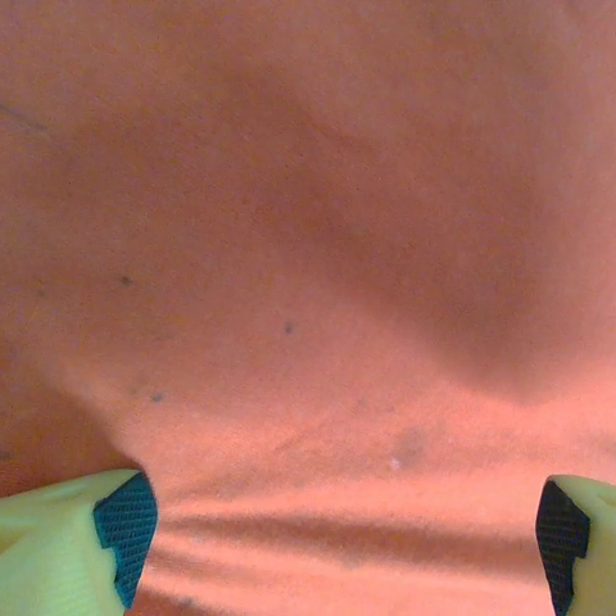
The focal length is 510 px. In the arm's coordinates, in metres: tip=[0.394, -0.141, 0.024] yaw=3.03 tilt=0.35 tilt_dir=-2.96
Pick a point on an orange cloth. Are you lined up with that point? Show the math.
Orange cloth: pixel (359, 268)
Where the gripper would land: (325, 463)
Gap right in the picture ≈ 0.006 m
Gap up in the picture ≈ 0.041 m
Picture right, in the arm's axes = (cos(yaw), sin(yaw)) = (cos(3.03), sin(3.03)) = (-0.994, 0.111)
Picture up, in the arm's axes = (-sin(yaw), cos(yaw)) = (-0.111, -0.994)
Move = gap right × picture right + gap up × picture up = 0.006 × (-0.994, 0.111) + 0.041 × (-0.111, -0.994) = (-0.011, -0.040) m
New position = tip + move = (0.394, -0.141) + (-0.011, -0.040) = (0.383, -0.181) m
Distance to move = √((-0.011)² + (-0.040)²) = 0.041 m
Lined up (within 0.02 m)? 0.041 ≥ 0.02, so no
